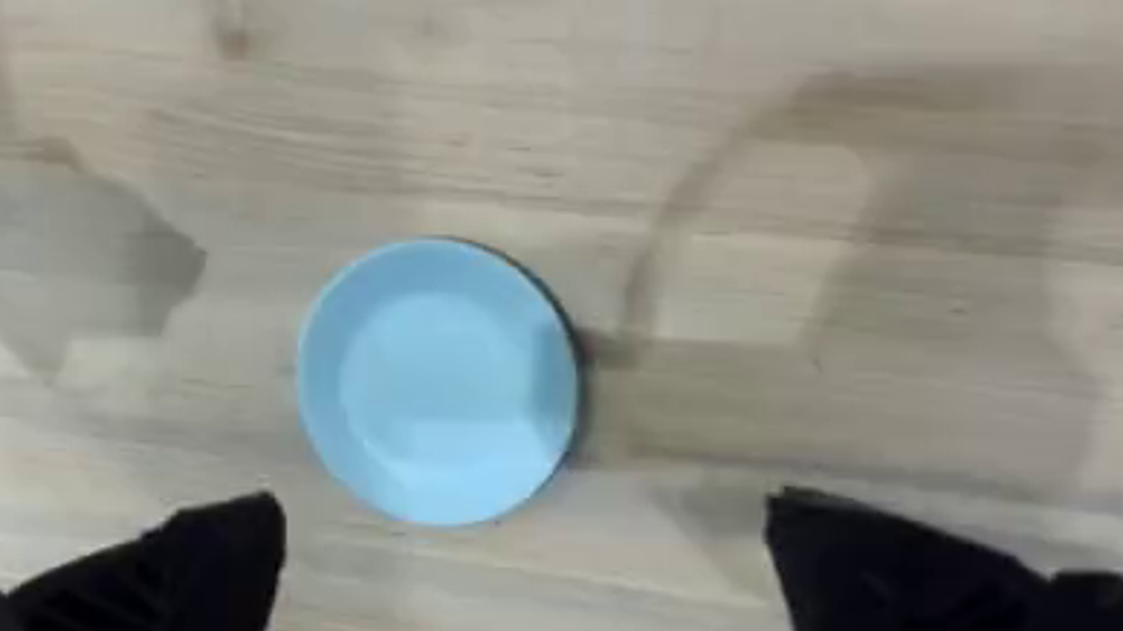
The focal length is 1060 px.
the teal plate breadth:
4.4 inches.
